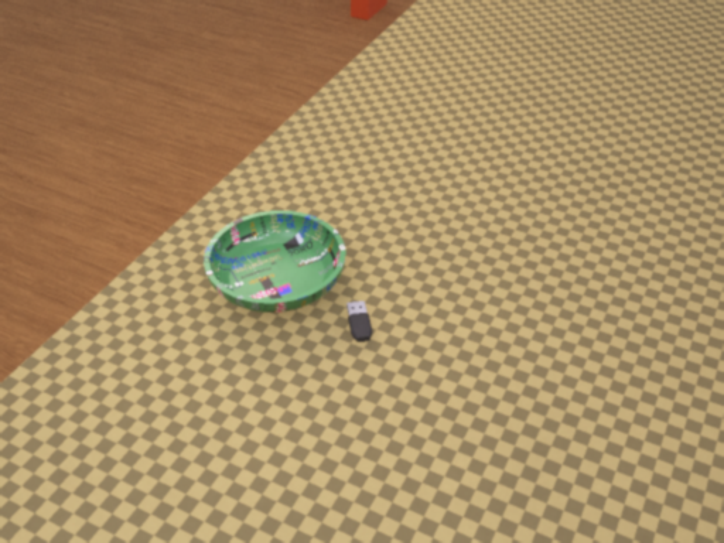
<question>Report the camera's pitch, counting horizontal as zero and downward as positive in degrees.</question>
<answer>roughly 42°</answer>
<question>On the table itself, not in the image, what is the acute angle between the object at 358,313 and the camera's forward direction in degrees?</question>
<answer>roughly 9°</answer>
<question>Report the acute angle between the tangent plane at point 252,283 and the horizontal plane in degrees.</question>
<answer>roughly 0°</answer>
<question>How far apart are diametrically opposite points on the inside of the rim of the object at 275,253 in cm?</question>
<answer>roughly 9 cm</answer>
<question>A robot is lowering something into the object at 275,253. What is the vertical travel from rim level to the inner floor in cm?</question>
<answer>roughly 2 cm</answer>
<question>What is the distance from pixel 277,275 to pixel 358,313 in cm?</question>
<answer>roughly 7 cm</answer>
